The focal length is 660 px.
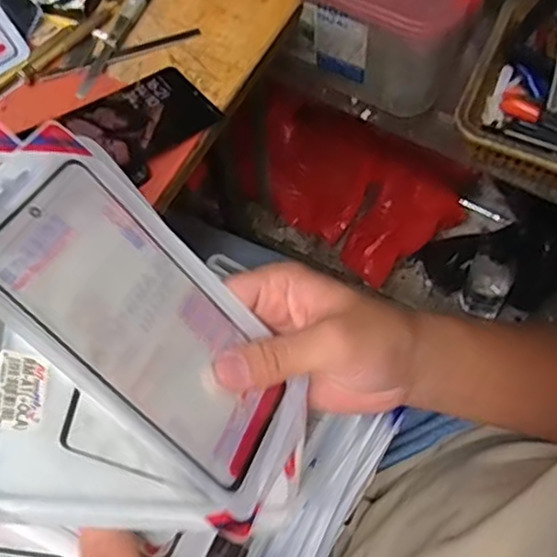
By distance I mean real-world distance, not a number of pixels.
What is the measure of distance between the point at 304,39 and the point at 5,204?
0.458m

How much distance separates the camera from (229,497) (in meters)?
0.305

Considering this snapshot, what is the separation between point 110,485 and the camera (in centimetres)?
26.9

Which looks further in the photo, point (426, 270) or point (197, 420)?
point (426, 270)

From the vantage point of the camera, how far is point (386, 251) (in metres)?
1.028

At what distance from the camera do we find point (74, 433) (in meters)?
0.264

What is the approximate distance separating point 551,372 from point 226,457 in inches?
7.89

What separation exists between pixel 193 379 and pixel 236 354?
2.5 cm

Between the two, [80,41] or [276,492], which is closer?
[276,492]

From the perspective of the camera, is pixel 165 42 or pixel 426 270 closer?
pixel 165 42

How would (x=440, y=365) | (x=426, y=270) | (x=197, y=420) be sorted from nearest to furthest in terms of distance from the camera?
(x=197, y=420), (x=440, y=365), (x=426, y=270)

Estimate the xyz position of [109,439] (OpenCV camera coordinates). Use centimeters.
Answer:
(-7.1, 6.8, 27.3)

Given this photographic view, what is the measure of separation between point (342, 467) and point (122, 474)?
184 millimetres

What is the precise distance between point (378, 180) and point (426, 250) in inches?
5.56

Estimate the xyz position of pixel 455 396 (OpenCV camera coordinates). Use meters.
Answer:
(0.103, 0.069, 0.382)

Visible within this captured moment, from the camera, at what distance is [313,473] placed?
16.83 inches

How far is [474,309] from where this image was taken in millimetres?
984

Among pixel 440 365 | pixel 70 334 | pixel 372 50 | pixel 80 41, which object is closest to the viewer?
pixel 70 334

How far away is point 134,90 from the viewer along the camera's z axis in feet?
1.637

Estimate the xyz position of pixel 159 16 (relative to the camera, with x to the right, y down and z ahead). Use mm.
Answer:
(-96, -211, 534)

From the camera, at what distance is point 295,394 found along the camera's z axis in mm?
350

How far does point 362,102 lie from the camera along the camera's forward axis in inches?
27.44

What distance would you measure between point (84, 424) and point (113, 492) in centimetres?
3.1
